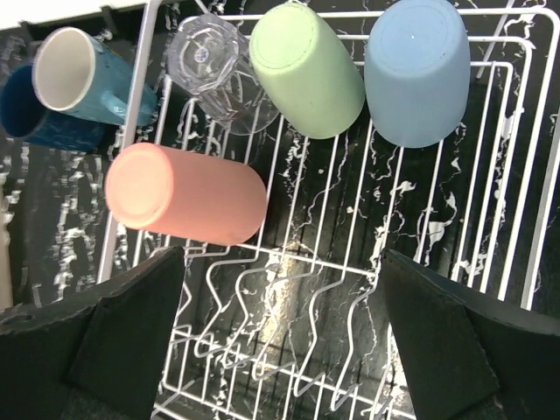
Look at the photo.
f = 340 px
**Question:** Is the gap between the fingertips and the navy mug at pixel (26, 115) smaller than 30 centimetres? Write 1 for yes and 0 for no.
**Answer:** 0

